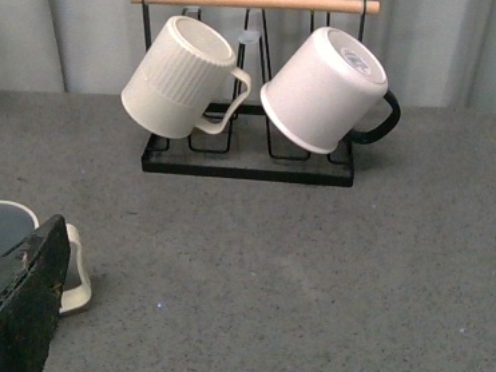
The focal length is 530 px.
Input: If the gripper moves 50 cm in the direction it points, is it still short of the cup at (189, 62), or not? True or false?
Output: false
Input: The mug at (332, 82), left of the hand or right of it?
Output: right
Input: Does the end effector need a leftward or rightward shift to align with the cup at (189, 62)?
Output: left
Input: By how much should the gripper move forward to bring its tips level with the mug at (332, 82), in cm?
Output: 33.9 cm
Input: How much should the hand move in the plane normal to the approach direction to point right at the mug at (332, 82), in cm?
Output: 7.7 cm to the right, 14.3 cm down
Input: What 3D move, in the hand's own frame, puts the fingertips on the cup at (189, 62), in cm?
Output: 5.0 cm to the left, 13.5 cm down, 36.3 cm forward
